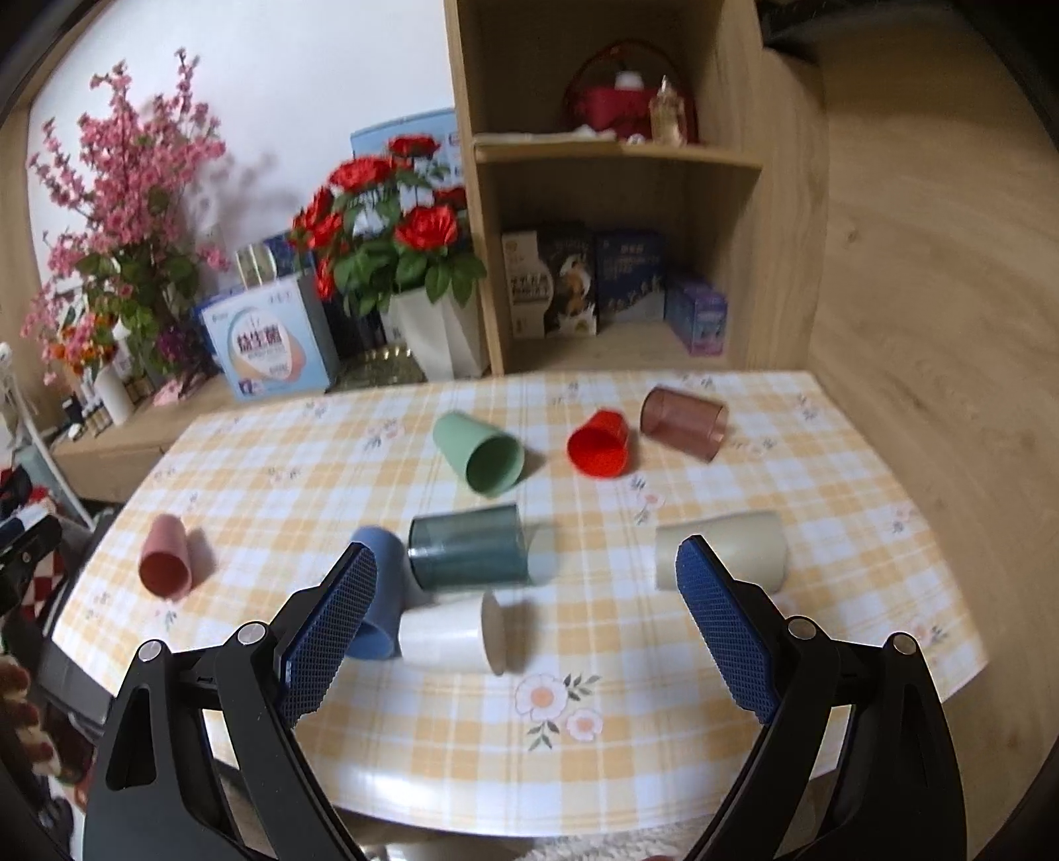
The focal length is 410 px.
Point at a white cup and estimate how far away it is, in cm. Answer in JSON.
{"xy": [457, 635], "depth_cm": 25.0}
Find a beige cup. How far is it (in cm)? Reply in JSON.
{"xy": [748, 542], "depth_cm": 27.8}
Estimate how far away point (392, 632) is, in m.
0.274
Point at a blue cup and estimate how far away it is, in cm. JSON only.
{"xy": [376, 638], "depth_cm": 29.1}
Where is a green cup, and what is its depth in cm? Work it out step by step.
Position in the image: (490, 461)
Endpoints: (432, 433), (519, 476)
Span in the image = sqrt((519 - 432)^2 + (476 - 433)^2) = 97 px
Real span ≈ 11.5 cm
Depth = focal length * real span / span in the image = 410 * 11.5 / 97 = 48.6 cm
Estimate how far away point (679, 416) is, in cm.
44.3
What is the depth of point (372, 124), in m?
0.683
